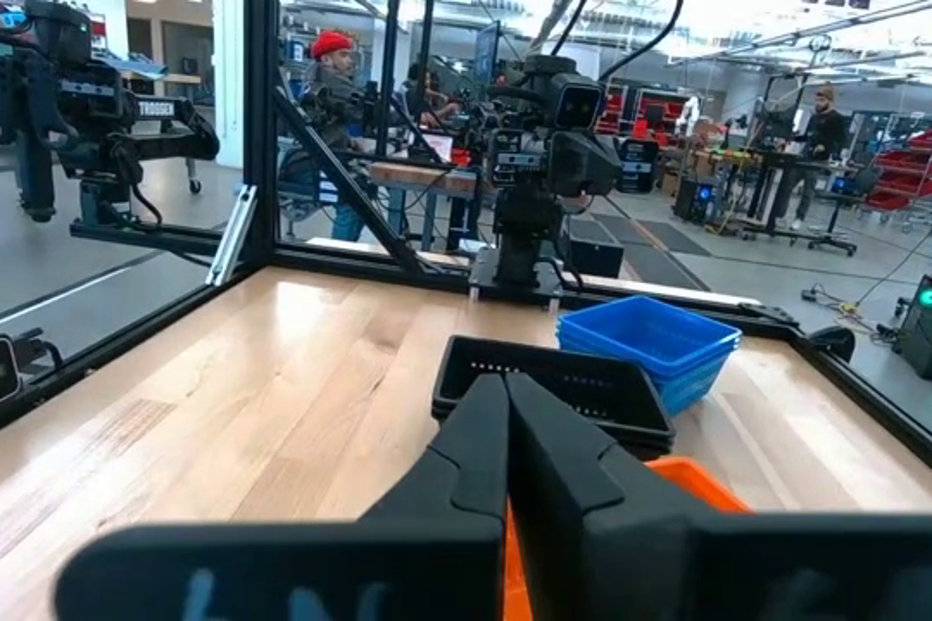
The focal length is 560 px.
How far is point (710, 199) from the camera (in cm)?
491.4
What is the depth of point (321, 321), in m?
0.634
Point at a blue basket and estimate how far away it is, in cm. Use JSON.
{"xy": [636, 328], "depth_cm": 60.1}
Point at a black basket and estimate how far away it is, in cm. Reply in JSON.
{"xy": [601, 385], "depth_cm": 46.2}
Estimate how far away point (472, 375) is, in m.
0.455
